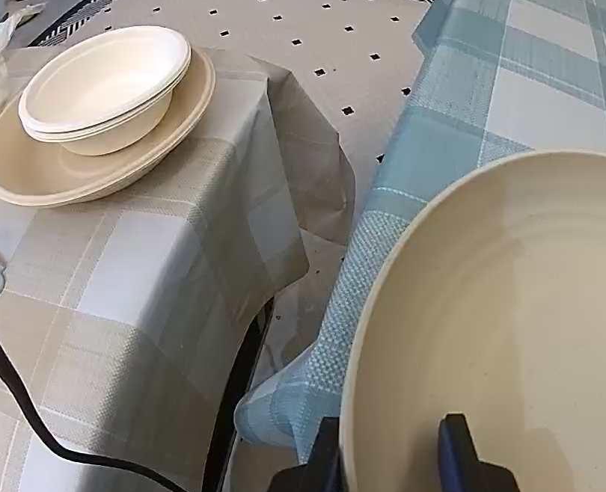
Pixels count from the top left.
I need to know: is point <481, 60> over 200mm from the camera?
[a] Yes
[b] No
[a]
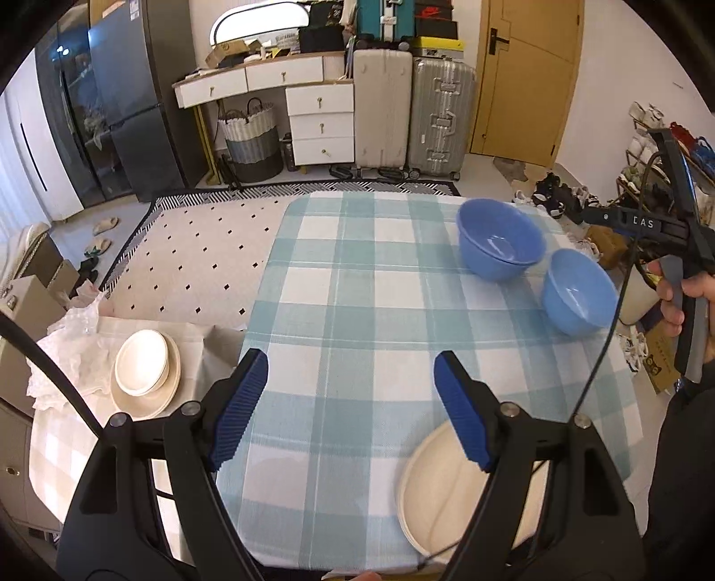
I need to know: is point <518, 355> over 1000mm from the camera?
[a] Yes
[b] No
[b]
